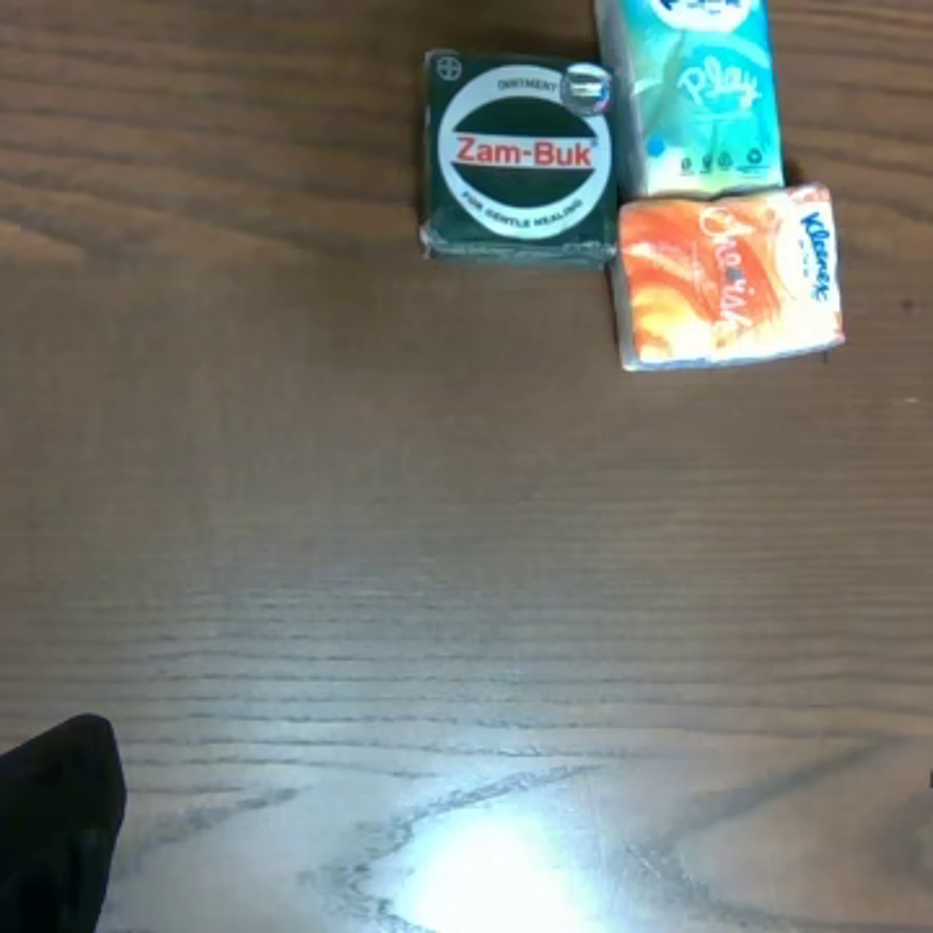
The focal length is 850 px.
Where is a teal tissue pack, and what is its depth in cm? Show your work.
Location: (688, 47)
Opposite edges: (618, 102), (773, 86)
Apparent size = √((773 − 618)² + (102 − 86)²) = 156 px
True size ≈ 5.0 cm
Distance from the camera = focal length × true size / apparent size = 850 × 5.0 / 156 = 27.2 cm
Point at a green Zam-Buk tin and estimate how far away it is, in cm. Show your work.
Location: (522, 172)
Opposite edges: (517, 264), (523, 59)
Apparent size = √((523 − 517)² + (264 − 59)²) = 205 px
True size ≈ 6.5 cm
Distance from the camera = focal length × true size / apparent size = 850 × 6.5 / 205 = 27.0 cm
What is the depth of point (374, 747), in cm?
29.3
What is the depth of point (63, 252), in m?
0.28
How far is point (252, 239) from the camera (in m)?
0.28
